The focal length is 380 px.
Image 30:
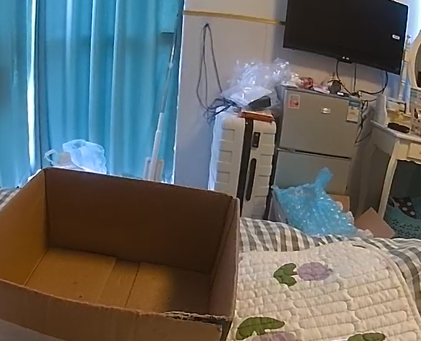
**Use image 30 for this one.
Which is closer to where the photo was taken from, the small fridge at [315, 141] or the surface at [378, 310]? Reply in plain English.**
Looking at the small fridge at [315, 141] and the surface at [378, 310], what sits nearer the lens is the surface at [378, 310].

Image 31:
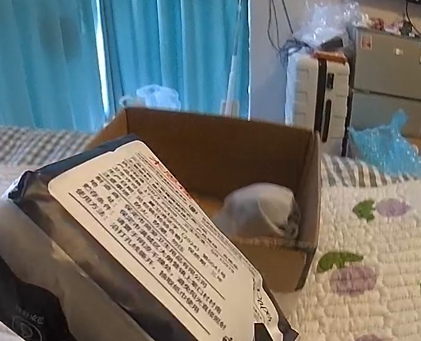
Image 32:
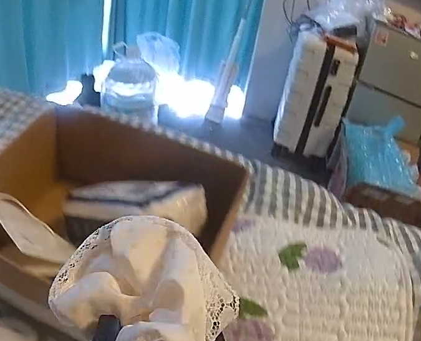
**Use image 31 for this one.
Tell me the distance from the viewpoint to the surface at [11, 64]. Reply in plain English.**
The surface at [11, 64] lies at roughly 151 cm from the camera.

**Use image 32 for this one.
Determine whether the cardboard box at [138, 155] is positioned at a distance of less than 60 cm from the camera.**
Yes

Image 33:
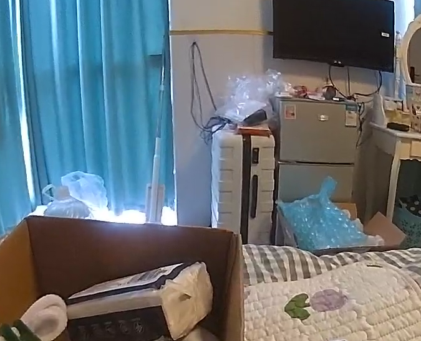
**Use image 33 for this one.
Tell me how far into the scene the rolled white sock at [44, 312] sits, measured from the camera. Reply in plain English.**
From where the picture was taken, the rolled white sock at [44, 312] is about 28 cm away.

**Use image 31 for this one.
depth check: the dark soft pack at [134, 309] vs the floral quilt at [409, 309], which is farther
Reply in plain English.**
Comparing the dark soft pack at [134, 309] with the floral quilt at [409, 309], the object at greater depth is the floral quilt.

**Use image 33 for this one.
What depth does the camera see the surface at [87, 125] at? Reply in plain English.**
The surface at [87, 125] has a depth from the camera of 223 cm.

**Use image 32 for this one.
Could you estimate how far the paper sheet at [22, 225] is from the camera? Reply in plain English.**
The paper sheet at [22, 225] lies at roughly 31 cm from the camera.

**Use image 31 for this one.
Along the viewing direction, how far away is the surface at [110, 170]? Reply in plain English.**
The photo places the surface at [110, 170] at a depth of 11 cm.

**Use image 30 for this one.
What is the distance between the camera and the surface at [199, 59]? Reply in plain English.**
From the lens, the surface at [199, 59] is about 214 cm away.

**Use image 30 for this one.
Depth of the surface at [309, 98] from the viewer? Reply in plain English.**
The estimated depth of the surface at [309, 98] from the camera is 182 cm.

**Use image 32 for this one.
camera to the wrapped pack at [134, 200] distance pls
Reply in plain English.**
The wrapped pack at [134, 200] appears at a camera distance of 32 cm.

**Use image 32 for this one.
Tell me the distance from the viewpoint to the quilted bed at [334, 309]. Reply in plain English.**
In camera coordinates, the quilted bed at [334, 309] has a depth of 36 cm.

